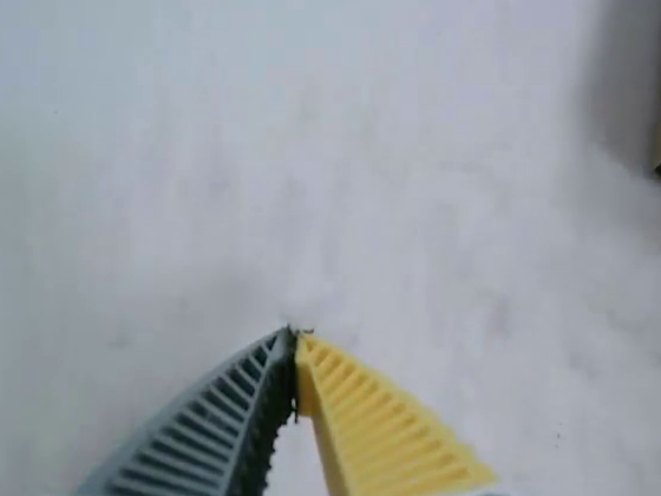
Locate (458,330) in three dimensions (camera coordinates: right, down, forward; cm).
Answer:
(4.2, 2.7, 17.5)

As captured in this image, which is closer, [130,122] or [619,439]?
[619,439]

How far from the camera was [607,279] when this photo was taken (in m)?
0.183

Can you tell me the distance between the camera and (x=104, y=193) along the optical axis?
18.9 cm

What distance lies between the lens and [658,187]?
0.197m

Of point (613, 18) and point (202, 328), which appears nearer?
point (202, 328)

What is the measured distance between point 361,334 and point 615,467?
84 millimetres

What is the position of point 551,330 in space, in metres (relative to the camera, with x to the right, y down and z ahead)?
(0.072, 0.027, 0.176)

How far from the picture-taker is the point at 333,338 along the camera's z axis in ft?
0.565

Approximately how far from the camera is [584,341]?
175 millimetres

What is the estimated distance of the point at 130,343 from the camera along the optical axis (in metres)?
0.169

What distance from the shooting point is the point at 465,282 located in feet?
0.594

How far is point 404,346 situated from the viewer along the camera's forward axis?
172 mm

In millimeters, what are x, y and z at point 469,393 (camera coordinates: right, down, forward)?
(43, 45, 167)

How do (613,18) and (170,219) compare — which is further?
(613,18)

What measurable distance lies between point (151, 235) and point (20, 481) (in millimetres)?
82

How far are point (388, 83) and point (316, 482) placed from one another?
14.7 cm

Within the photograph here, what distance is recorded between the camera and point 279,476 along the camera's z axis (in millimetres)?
156

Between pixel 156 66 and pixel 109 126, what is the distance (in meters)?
0.032

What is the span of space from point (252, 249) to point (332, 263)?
0.092ft

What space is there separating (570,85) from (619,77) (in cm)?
2.1
